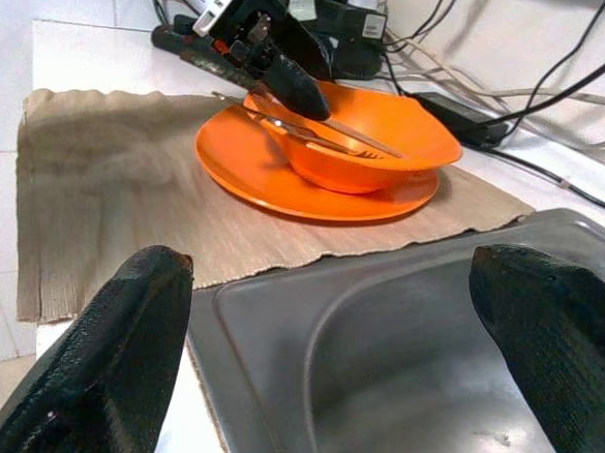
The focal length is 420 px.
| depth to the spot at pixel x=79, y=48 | 22.8 in |
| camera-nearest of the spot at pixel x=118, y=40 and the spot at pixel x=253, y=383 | the spot at pixel x=253, y=383 |
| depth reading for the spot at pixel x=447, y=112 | 21.9 in |
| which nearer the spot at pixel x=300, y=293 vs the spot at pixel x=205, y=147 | the spot at pixel x=300, y=293 |
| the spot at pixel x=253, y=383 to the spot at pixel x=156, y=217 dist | 5.7 in |
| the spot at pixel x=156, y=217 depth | 11.2 in |
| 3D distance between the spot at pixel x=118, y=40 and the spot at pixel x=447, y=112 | 20.2 in |
